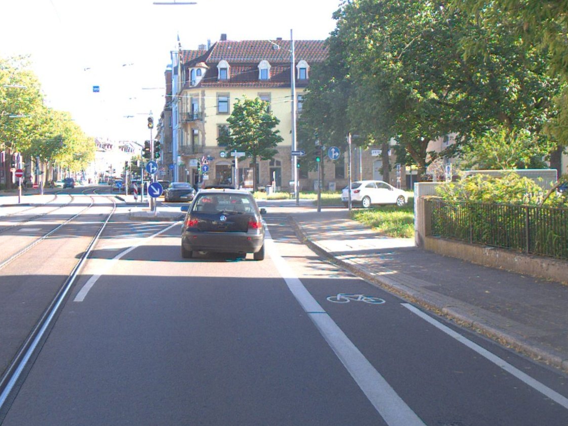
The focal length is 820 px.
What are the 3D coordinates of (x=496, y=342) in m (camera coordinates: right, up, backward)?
(2.10, -1.22, -8.37)

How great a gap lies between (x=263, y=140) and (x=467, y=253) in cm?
6166

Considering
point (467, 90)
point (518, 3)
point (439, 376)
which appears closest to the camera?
point (439, 376)

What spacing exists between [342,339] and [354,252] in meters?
9.67

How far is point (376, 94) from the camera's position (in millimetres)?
25003

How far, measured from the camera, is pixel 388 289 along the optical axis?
12.4 metres

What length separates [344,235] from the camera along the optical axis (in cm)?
2268

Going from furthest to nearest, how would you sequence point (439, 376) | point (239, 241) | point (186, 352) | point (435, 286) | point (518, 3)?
point (239, 241) > point (435, 286) > point (518, 3) > point (186, 352) > point (439, 376)

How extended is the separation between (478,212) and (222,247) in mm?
4792

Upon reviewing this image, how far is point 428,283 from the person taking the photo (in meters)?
12.5

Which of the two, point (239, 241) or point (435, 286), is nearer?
point (435, 286)

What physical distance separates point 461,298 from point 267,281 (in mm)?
3309

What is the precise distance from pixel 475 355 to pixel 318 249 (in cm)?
1212

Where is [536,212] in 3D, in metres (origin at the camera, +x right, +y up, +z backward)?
(4.42, 0.02, -14.75)

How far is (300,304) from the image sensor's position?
34.7 feet

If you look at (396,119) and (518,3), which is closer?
(518,3)

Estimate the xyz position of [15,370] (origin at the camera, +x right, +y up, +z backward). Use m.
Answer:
(-2.17, -1.22, -6.49)

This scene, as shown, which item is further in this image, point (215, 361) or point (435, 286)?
point (435, 286)

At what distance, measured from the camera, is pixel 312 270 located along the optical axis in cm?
1489

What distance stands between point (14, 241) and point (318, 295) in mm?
11694

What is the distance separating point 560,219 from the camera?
12578 mm

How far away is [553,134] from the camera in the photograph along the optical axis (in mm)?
12667

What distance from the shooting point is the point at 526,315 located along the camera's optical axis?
9637 millimetres
